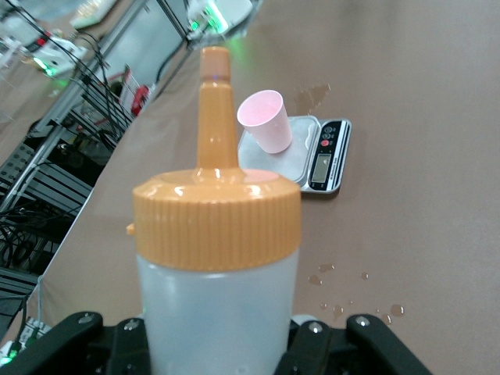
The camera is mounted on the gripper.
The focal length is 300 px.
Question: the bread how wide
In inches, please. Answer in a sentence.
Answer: I can't see the bread here.

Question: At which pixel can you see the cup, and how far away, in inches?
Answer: (266, 121), 18.0 inches

